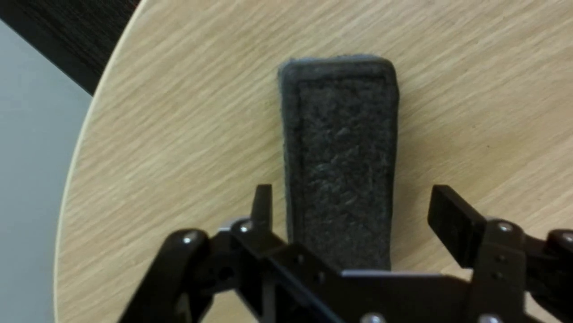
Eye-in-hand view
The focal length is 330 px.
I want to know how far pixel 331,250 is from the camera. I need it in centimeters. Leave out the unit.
15.8

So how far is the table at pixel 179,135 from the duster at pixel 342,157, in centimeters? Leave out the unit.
7.9

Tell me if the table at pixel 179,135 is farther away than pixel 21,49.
Nope.

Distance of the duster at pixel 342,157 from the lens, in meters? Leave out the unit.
0.144

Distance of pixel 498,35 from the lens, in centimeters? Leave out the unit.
15.2

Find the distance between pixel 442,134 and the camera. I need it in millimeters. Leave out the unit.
166

